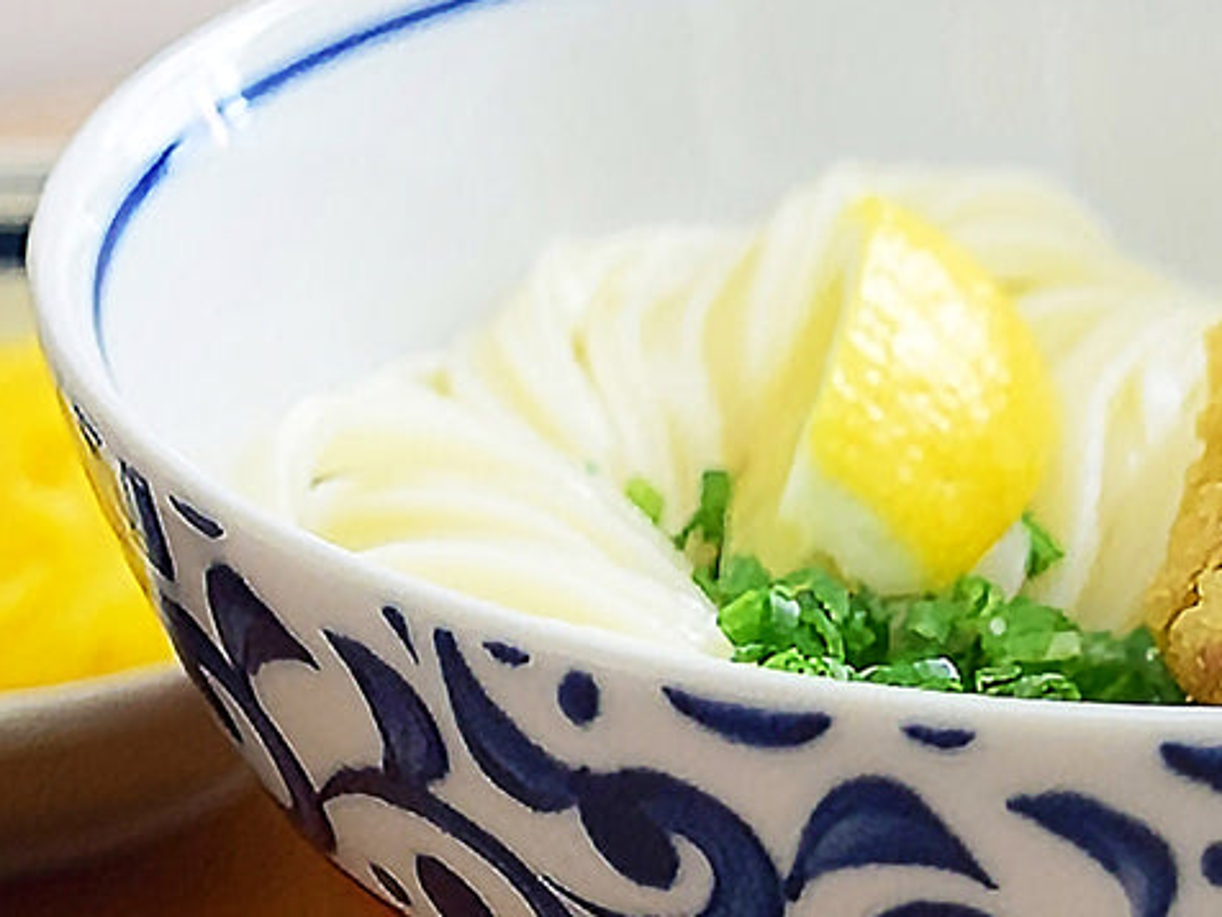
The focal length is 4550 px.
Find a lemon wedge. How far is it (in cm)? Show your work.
Pixel: (899, 417)
Edge pixels: (858, 576), (946, 237)
Size in the image = √((946 - 858)² + (576 - 237)²) = 350 px
Physical size ≈ 3.1 cm
Depth = focal length × physical size / size in the image = 4550 × 3.1 / 350 = 40.3 cm
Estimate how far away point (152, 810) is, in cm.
42.7
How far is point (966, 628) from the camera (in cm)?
37.8
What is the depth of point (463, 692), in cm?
31.3
